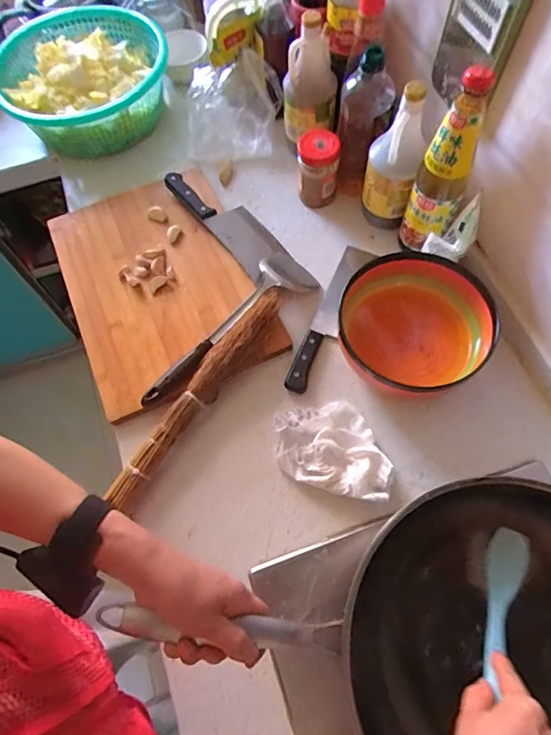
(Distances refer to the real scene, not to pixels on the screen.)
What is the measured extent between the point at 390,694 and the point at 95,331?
0.587 m

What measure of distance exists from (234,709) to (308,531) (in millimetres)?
203

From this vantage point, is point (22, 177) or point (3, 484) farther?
point (22, 177)

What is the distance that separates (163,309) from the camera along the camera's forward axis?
27.45 inches

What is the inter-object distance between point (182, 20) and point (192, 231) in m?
0.521

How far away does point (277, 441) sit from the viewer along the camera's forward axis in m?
0.619

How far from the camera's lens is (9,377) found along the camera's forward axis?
1.543 metres

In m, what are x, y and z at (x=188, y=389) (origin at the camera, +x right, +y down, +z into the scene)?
(-0.117, 0.029, 0.616)

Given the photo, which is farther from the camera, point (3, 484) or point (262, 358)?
point (262, 358)

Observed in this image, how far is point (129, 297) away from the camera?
714mm

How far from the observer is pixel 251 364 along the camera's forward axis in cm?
63.3

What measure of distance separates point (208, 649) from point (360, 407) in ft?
1.179

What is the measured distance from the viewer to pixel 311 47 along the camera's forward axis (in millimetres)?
689

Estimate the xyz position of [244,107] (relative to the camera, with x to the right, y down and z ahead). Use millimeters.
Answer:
(-55, -461, 813)

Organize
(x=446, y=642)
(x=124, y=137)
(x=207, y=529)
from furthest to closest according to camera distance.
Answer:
(x=124, y=137), (x=207, y=529), (x=446, y=642)

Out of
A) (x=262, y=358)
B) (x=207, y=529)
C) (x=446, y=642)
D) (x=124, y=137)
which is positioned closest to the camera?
(x=446, y=642)

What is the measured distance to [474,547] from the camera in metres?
0.485

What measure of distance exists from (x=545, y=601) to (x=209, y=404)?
45.0 centimetres

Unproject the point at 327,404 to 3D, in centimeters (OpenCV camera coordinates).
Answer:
(7.2, 5.1, 63.4)

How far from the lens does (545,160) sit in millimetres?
516

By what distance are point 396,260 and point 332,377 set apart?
18.8 centimetres

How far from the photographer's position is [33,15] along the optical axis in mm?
891

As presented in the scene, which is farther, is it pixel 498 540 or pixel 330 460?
pixel 330 460
